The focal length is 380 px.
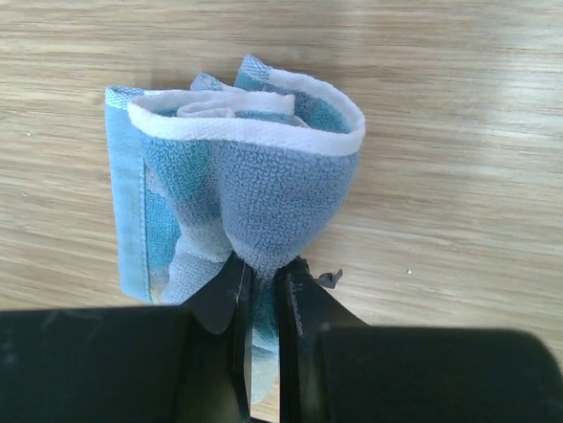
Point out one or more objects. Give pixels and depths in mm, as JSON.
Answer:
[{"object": "light blue towel", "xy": [245, 167], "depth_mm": 103}]

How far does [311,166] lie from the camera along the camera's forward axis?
0.334ft

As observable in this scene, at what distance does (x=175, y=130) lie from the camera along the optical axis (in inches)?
4.11

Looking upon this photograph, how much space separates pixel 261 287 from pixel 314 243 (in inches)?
2.56

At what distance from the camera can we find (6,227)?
23.7 centimetres

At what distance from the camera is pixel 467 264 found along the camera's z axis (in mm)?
165

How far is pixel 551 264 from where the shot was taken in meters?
0.155

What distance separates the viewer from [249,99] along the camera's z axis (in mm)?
125

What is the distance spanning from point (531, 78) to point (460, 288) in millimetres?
92

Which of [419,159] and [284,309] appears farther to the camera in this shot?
[419,159]

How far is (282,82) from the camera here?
143 millimetres

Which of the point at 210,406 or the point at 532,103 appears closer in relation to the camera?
the point at 210,406

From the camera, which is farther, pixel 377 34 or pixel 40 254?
pixel 40 254

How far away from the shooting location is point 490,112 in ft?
0.443

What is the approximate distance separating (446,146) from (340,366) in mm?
126

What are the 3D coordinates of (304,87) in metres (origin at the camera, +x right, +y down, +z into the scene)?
(0.009, -0.046, 0.140)

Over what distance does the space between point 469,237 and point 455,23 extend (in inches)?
3.32

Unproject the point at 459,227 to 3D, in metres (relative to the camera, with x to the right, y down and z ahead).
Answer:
(0.075, 0.007, 0.158)
